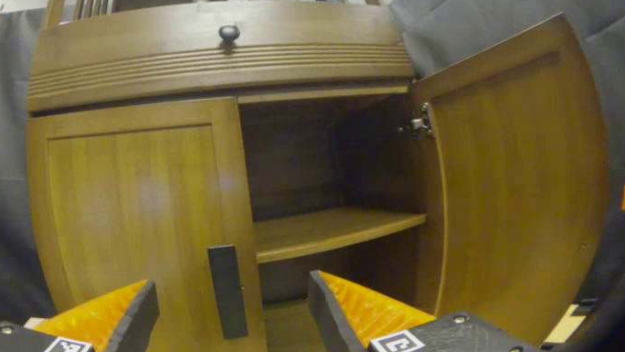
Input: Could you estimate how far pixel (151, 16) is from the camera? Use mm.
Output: 299 mm.
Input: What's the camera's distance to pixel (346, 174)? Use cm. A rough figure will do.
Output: 73 cm.
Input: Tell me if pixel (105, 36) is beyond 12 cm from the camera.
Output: Yes.
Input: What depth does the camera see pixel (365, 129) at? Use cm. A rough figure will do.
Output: 61 cm.
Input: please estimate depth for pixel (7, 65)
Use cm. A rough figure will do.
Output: 56 cm.
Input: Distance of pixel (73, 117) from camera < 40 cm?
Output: Yes.
